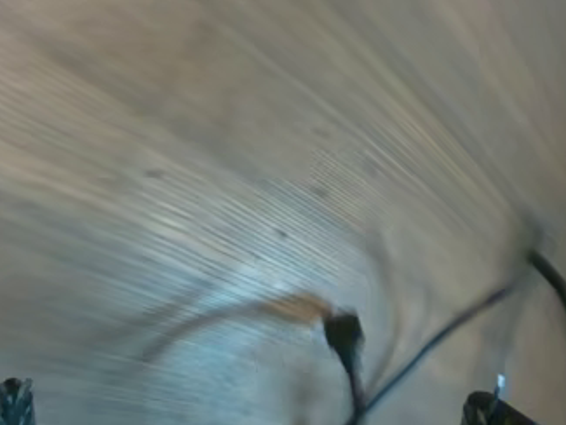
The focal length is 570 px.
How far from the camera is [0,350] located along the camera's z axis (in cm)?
20.8

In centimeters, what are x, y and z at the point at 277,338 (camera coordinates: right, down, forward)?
(-0.3, 6.9, 30.9)

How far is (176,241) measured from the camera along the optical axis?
25.3cm

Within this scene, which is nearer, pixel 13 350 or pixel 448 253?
pixel 13 350

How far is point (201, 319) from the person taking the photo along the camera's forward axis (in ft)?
0.889

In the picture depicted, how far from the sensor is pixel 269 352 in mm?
306

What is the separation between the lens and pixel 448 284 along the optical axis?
1.378 feet

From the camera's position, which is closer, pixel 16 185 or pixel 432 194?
pixel 16 185

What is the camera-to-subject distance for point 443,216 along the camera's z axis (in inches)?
15.69

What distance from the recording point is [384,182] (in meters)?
0.346

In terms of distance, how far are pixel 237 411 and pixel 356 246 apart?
11.6cm

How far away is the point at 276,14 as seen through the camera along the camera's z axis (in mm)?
267

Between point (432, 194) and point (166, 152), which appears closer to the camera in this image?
point (166, 152)

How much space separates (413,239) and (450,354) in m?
0.119

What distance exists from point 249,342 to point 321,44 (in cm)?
15.8

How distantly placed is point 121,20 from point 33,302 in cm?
11.5

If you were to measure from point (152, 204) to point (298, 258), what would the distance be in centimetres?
9.8

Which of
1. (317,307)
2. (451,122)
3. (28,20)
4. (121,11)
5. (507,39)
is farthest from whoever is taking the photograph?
(507,39)

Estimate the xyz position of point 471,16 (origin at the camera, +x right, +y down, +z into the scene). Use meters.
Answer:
(0.123, -0.128, 0.375)

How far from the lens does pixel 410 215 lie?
0.371 metres

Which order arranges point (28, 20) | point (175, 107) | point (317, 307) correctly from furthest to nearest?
1. point (317, 307)
2. point (175, 107)
3. point (28, 20)

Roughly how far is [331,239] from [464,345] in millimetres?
197

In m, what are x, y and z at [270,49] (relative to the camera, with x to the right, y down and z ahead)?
(-0.006, -0.077, 0.269)
